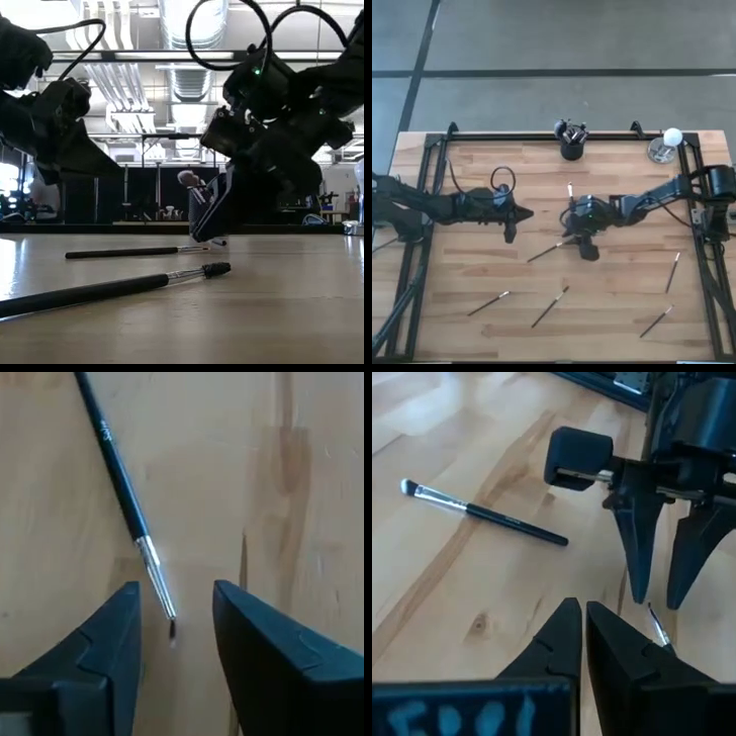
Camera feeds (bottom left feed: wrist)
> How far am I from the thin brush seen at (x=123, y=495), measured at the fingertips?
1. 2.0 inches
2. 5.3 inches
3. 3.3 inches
1
